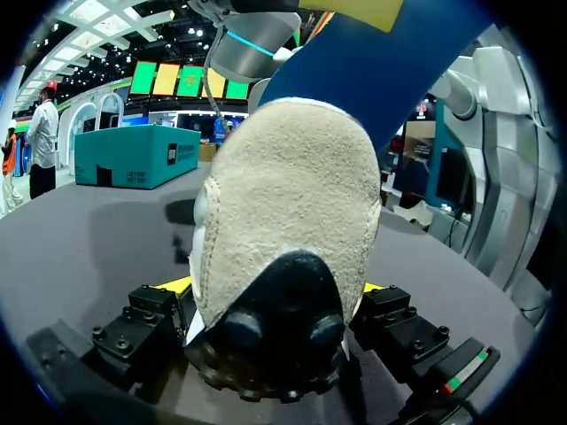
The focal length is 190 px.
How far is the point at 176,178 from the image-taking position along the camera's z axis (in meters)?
0.463

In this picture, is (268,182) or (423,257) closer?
(268,182)

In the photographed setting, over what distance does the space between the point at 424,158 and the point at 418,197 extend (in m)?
0.767

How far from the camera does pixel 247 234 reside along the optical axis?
2.13 inches

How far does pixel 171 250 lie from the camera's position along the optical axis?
165 millimetres

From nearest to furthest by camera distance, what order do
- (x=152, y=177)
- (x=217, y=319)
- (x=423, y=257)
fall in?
(x=217, y=319), (x=423, y=257), (x=152, y=177)

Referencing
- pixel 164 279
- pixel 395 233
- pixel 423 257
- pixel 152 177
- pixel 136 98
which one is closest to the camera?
pixel 164 279

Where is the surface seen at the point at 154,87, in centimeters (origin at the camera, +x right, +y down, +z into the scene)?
(-354.2, -359.7, 360.8)

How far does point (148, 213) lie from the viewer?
9.06 inches

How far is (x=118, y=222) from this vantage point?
18.5 centimetres

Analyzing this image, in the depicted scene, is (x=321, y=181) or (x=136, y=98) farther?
(x=136, y=98)

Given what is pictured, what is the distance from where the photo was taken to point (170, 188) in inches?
14.56

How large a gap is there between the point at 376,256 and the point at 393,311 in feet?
0.561

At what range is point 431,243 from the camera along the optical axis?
0.911 feet

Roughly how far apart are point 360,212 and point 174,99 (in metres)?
5.746

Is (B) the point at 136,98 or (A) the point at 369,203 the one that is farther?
(B) the point at 136,98

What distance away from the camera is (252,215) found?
55mm

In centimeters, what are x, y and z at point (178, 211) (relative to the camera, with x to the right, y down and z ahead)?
(-15.2, -0.1, 26.0)

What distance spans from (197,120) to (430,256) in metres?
5.020

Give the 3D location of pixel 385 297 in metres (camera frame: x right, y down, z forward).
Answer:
(0.048, 0.038, 0.067)

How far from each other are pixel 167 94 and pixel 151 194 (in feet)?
18.274

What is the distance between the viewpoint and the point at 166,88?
146.90 inches

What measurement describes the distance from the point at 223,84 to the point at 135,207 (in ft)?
17.453
